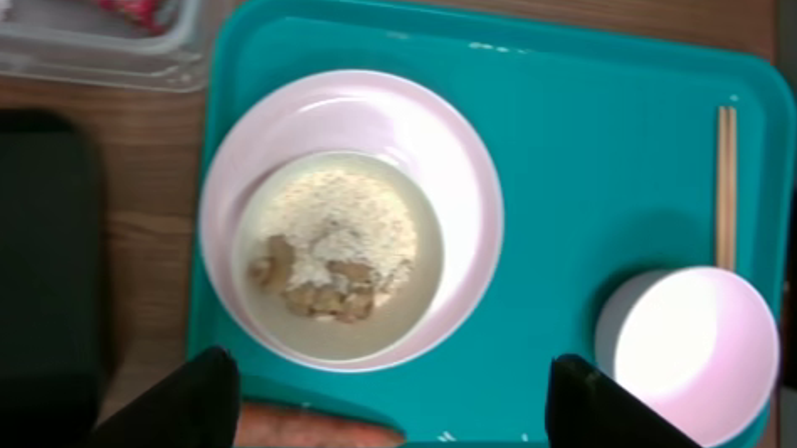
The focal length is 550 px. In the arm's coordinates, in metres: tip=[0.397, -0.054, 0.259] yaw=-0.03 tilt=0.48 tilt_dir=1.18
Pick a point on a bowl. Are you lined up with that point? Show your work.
Bowl: pixel (686, 332)
Spot straight below the gripper: (321, 232)
Error right in the image ≈ 0.258 m
Error up in the image ≈ -0.075 m
Image right, in the arm's axes = (cos(yaw), sin(yaw)) = (cos(-0.03), sin(-0.03)) = (1.000, -0.030)
Image up, in the arm's axes = (-sin(yaw), cos(yaw)) = (0.030, 1.000)
Move = error right · image right + error up · image up = 0.258 · (1.000, -0.030) + (-0.075) · (0.030, 1.000) = (0.256, -0.083) m
Target = tip + move = (0.397, -0.054) + (0.256, -0.083) = (0.653, -0.137) m
Length of the move = √(0.256² + (-0.083)²) = 0.269 m
Lined up (within 0.02 m)? 0.269 ≥ 0.02, so no
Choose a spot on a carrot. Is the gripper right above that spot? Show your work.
Carrot: pixel (283, 426)
Spot straight below the gripper: (321, 232)
Error right in the image ≈ -0.022 m
Error up in the image ≈ -0.120 m
Image right, in the arm's axes = (cos(yaw), sin(yaw)) = (cos(-0.03), sin(-0.03)) = (1.000, -0.030)
Image up, in the arm's axes = (-sin(yaw), cos(yaw)) = (0.030, 1.000)
Move = error right · image right + error up · image up = -0.022 · (1.000, -0.030) + (-0.120) · (0.030, 1.000) = (-0.026, -0.119) m
Target = tip + move = (0.397, -0.054) + (-0.026, -0.119) = (0.371, -0.173) m
Length of the move = √((-0.026)² + (-0.119)²) = 0.122 m
Lined up (within 0.02 m)? 0.122 ≥ 0.02, so no
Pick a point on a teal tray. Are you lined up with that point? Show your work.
Teal tray: pixel (589, 103)
Spot straight below the gripper: (321, 232)
Error right in the image ≈ 0.188 m
Error up in the image ≈ 0.087 m
Image right, in the arm's axes = (cos(yaw), sin(yaw)) = (cos(-0.03), sin(-0.03)) = (1.000, -0.030)
Image up, in the arm's axes = (-sin(yaw), cos(yaw)) = (0.030, 1.000)
Move = error right · image right + error up · image up = 0.188 · (1.000, -0.030) + 0.087 · (0.030, 1.000) = (0.191, 0.081) m
Target = tip + move = (0.397, -0.054) + (0.191, 0.081) = (0.588, 0.027) m
Length of the move = √(0.191² + 0.081²) = 0.207 m
Lined up (within 0.02 m)? 0.207 ≥ 0.02, so no
